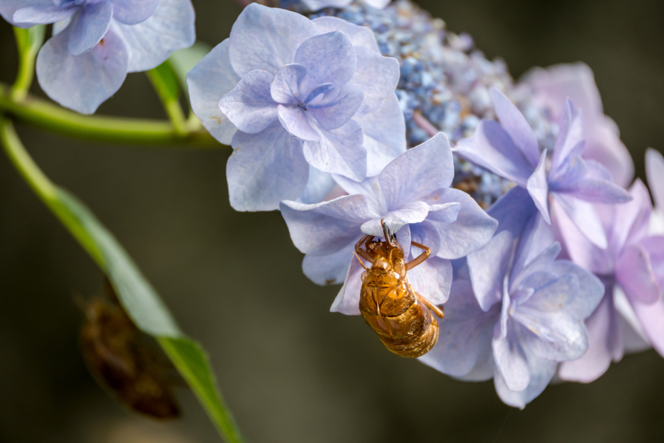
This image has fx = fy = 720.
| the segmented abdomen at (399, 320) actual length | 1.9 centimetres. |
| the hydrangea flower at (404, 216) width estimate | 3.8 centimetres. |
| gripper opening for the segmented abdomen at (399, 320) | 1.2 centimetres. |
